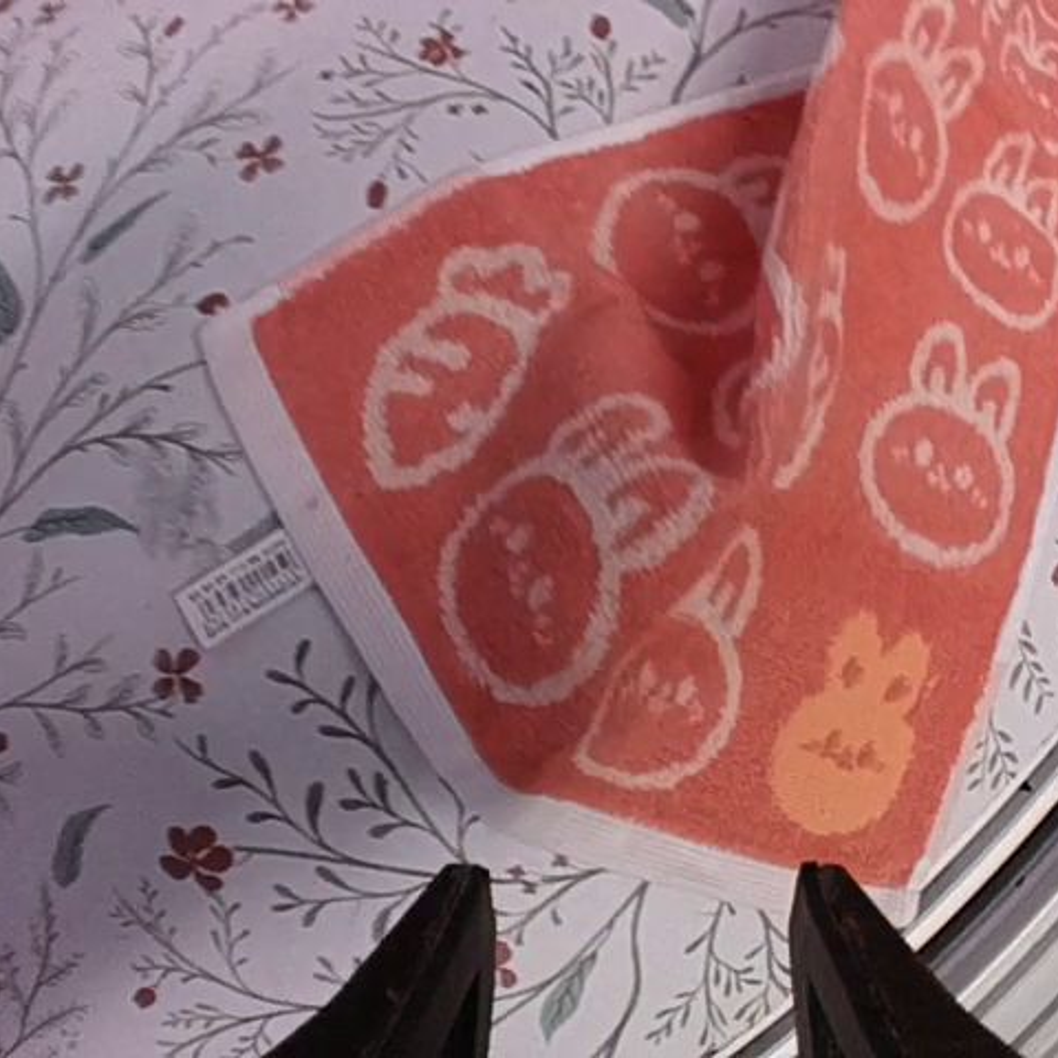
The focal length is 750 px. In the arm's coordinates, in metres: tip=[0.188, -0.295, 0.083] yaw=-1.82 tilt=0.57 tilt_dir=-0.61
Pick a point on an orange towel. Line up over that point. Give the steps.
Orange towel: pixel (651, 441)
Where the gripper would land: (570, 765)
Offset right in the picture ≈ 0.019 m
Offset up in the picture ≈ 0.077 m
Picture right, in the arm's axes = (cos(yaw), sin(yaw)) = (cos(-1.82), sin(-1.82)) = (-0.247, -0.969)
Picture up, in the arm's axes = (-sin(yaw), cos(yaw)) = (0.969, -0.247)
Move = offset right × picture right + offset up × picture up = 0.019 × (-0.247, -0.969) + 0.077 × (0.969, -0.247) = (0.070, -0.037) m
Goal = tip + move = (0.188, -0.295) + (0.070, -0.037) = (0.258, -0.332) m
Length of the move = √(0.070² + (-0.037)²) = 0.079 m
Already lined up (within 0.02 m)? 0.079 ≥ 0.02, so no
